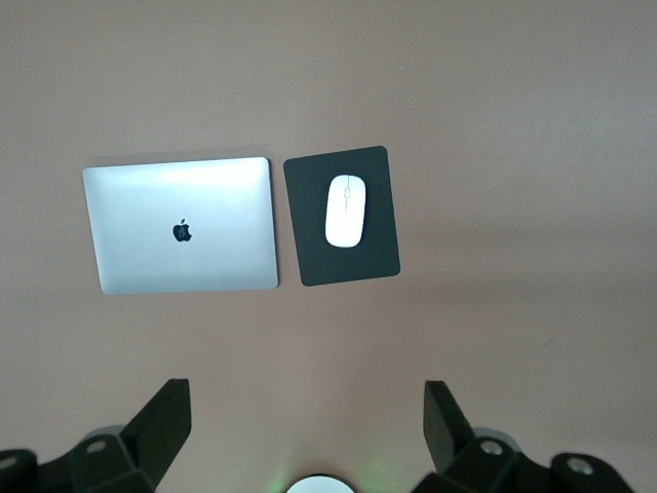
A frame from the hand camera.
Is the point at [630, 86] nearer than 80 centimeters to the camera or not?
yes
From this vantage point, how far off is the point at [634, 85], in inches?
about 23.1 inches
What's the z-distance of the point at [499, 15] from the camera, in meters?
about 0.578 meters
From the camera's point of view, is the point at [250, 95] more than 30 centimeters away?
yes
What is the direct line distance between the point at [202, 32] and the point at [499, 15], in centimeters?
about 44.2 centimeters
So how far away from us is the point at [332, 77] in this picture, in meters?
about 0.602 meters
